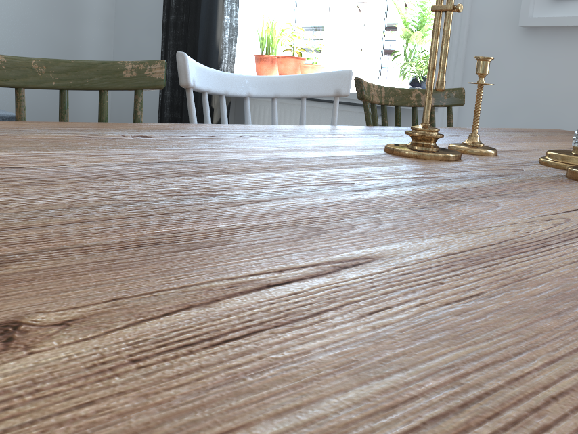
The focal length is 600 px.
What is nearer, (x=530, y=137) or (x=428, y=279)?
(x=428, y=279)

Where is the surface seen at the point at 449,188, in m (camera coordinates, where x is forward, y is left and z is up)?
(0.62, -0.17, 0.03)

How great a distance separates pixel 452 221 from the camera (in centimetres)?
46

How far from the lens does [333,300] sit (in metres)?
0.27

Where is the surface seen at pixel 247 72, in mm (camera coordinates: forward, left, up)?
(3774, 268, 929)

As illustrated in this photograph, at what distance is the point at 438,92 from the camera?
163 cm

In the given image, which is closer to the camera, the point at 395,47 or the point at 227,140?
the point at 227,140

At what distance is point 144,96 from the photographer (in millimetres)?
4399

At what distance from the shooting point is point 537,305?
29 centimetres

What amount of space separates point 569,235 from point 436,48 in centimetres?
49

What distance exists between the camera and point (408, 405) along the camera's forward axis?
190mm

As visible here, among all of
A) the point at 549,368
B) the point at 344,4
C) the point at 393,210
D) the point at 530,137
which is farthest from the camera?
the point at 344,4

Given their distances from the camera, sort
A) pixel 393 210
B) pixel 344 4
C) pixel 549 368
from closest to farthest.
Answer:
pixel 549 368 < pixel 393 210 < pixel 344 4

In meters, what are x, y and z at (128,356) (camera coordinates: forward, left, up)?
(0.20, 0.05, -0.05)

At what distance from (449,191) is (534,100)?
1843 mm

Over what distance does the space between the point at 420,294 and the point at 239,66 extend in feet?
11.8

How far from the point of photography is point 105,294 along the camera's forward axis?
26cm

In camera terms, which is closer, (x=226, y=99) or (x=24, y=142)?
(x=24, y=142)

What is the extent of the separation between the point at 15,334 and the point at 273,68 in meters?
3.55

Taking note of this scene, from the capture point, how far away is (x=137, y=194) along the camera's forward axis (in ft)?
1.51

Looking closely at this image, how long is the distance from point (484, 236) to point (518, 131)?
53.8 inches

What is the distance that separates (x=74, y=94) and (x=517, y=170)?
14.4ft

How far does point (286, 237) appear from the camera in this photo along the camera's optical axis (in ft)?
1.22
